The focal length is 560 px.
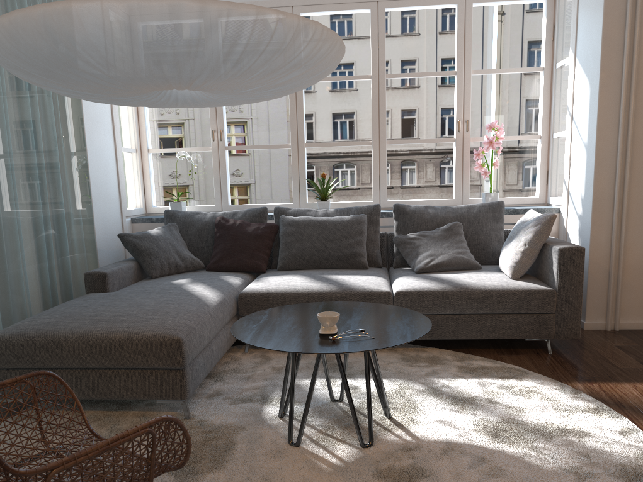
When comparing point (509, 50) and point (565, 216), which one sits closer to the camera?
point (565, 216)

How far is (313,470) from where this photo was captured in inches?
79.2

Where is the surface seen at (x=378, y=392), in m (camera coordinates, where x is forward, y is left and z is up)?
(2.47, -0.26, -0.68)

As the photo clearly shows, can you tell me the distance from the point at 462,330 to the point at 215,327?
1.46 metres

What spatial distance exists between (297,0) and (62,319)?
3224 mm

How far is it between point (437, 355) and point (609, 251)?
57.4 inches

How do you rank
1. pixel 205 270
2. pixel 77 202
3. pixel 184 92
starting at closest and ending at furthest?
pixel 184 92
pixel 77 202
pixel 205 270

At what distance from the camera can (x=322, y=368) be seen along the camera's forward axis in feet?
10.3

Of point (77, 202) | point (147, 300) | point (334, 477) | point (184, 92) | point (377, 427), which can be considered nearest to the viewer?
point (334, 477)

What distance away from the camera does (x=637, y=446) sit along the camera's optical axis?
2.12 metres

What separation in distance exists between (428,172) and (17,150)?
182ft

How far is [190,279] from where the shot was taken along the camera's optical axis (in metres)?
3.72

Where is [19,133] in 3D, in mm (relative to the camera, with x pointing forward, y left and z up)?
(3233, 1725, 613)

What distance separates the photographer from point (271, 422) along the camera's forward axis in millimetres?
2438

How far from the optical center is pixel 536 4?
49.9 meters

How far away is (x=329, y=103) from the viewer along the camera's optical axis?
59755 millimetres

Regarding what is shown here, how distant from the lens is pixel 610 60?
3638 mm

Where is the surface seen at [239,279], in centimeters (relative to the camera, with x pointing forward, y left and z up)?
(380, 56, -26)

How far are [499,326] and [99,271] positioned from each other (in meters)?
2.47

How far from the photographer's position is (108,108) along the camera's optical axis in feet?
14.3

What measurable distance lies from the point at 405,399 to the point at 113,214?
282 cm

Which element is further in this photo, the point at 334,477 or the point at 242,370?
the point at 242,370

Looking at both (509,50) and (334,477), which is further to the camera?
(509,50)
